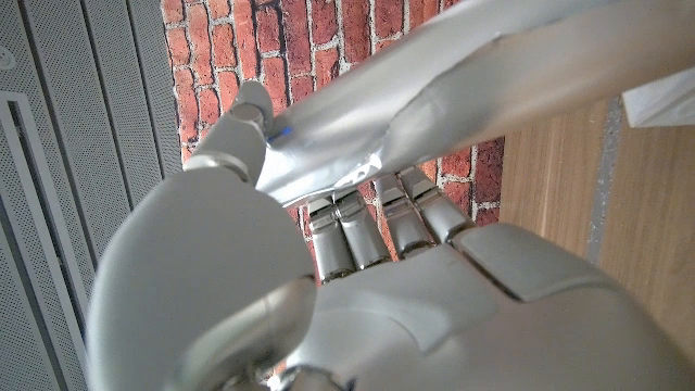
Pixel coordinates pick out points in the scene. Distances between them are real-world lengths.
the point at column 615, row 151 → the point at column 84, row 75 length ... 166.6 centimetres
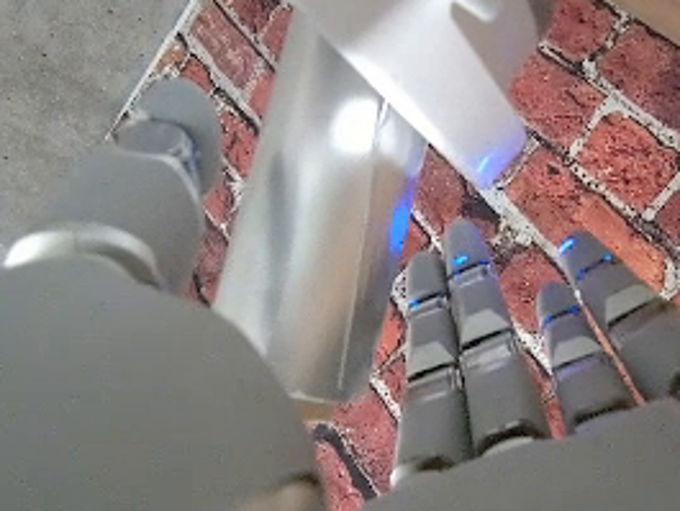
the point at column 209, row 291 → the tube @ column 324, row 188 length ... 69.2 centimetres
